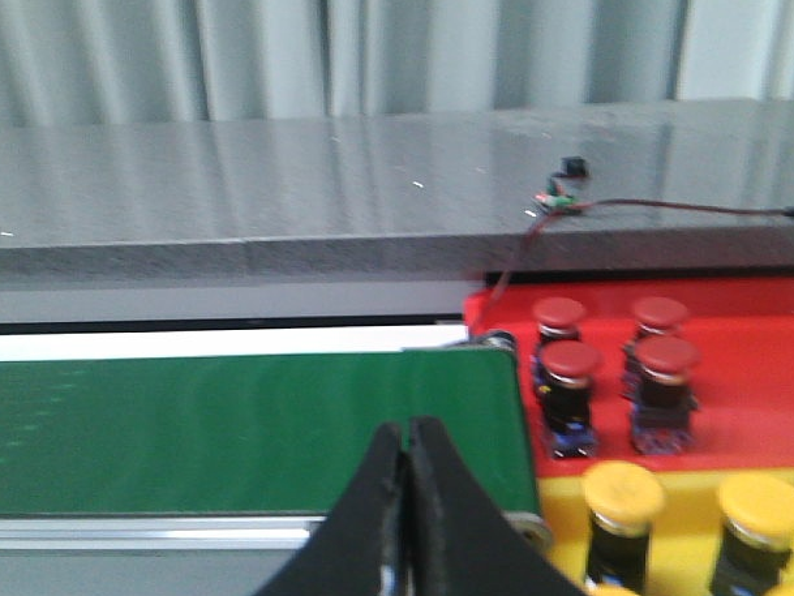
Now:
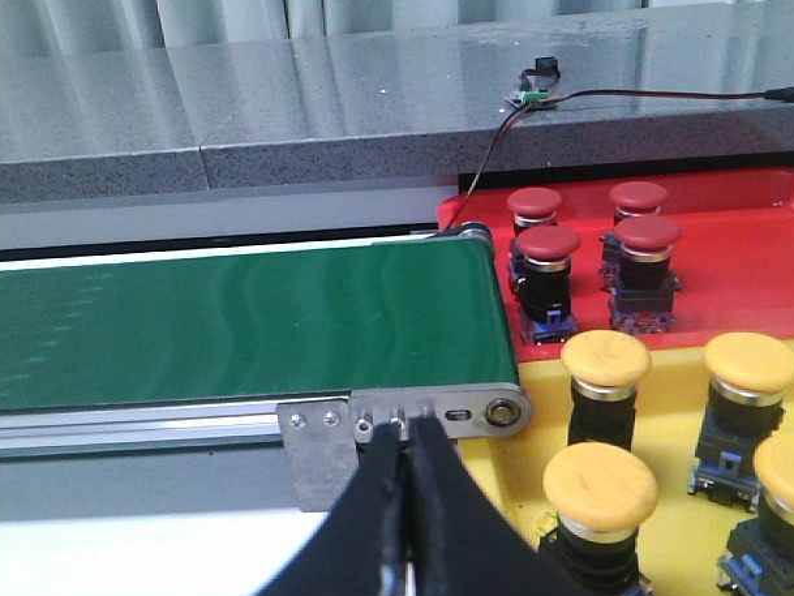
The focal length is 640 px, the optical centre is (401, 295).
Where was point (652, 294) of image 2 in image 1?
[671, 413]
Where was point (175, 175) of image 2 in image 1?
[218, 262]
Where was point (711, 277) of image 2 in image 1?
[730, 389]
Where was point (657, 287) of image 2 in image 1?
[676, 406]
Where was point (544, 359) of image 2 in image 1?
[564, 475]
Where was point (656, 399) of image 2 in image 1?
[672, 521]
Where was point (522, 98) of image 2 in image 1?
[549, 202]
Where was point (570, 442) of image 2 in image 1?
[588, 572]
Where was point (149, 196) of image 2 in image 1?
[192, 279]
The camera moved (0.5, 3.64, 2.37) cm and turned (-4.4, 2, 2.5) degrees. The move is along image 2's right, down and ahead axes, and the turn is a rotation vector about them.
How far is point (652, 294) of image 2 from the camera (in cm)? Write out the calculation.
Same point in image 1: (671, 413)
Lens distortion: small
Without the rotation = (671, 413) rotated by (4.4, -2, -2.5) degrees = (646, 350)
Shift in y = 350 - 294 = 56 px
Pixels from centre = 350 - 295 = 55 px
Depth = (focal length * move down - pixels from centre * move ahead) / shift = (640 * 3.64 - 55 * 2.37) / 56 = (2329.6 - 130.35) / 56 = 2199.25 / 56 = 39.3 cm
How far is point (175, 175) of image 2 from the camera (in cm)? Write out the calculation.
Same point in image 1: (218, 262)
Lens distortion: small
Without the rotation = (218, 262) rotated by (4.4, -2, -2.5) degrees = (190, 220)
Shift in y = 220 - 175 = 45 px
Pixels from centre = 220 - 295 = -75 px
Depth = (focal length * move down - pixels from centre * move ahead) / shift = (640 * 3.64 - (-75) * 2.37) / 45 = (2329.6 - (-177.75)) / 45 = 2507.35 / 45 = 55.7 cm
